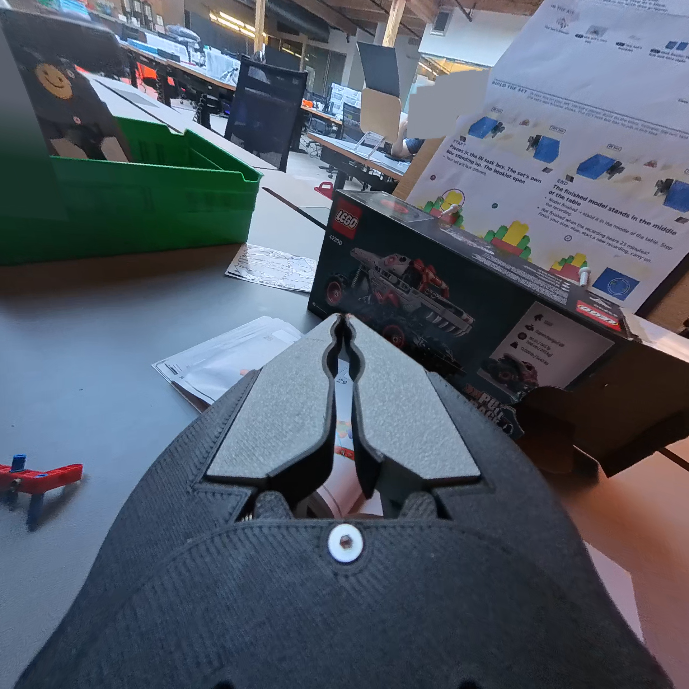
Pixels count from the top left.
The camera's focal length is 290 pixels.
<question>The point at column 248, row 320: less than 200 millimetres from camera? (Y/N)</question>
<answer>N</answer>
<question>Distance from camera: which is greater, the point at column 177, row 514 or the point at column 154, row 219?</question>
<answer>the point at column 154, row 219</answer>
<question>the depth at the point at column 467, row 373? Say it as you would aloud.</question>
<answer>two hundred sixty-three millimetres</answer>
<question>Please tell me whether the point at column 279, row 395 or the point at column 162, row 425 is farther from the camera.</question>
<answer>the point at column 162, row 425</answer>
<question>What's the spatial distance between the point at column 279, row 395 and the point at column 177, row 514? Say it as you would aloud.</question>
<answer>thirty-seven millimetres</answer>
<question>Please tell me the depth of the point at column 56, row 62 as seen from the camera. Say it as you would aloud.</question>
<answer>two hundred sixty-nine millimetres</answer>
